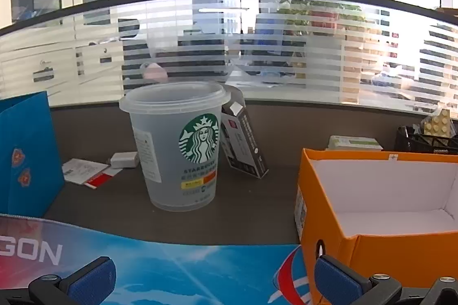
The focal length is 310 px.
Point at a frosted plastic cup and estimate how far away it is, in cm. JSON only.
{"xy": [177, 148], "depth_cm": 41.6}
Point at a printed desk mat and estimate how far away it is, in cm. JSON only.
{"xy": [174, 270], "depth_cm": 35.5}
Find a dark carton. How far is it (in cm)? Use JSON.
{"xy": [244, 144], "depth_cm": 50.7}
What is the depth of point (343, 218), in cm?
43.8
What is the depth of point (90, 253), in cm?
36.9
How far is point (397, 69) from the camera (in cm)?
49.1
